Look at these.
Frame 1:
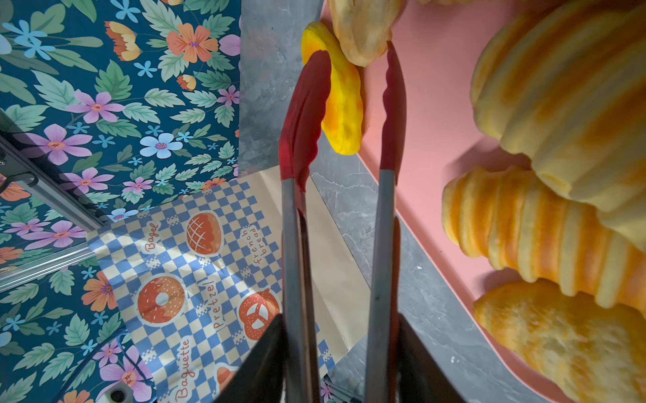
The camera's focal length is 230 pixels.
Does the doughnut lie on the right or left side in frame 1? Left.
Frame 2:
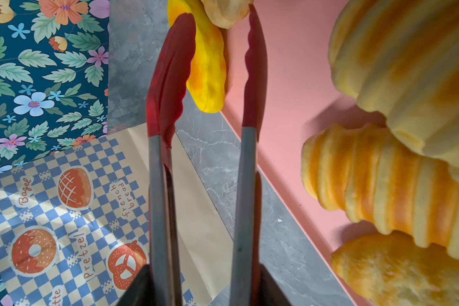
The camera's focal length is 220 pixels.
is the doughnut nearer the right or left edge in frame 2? Left.
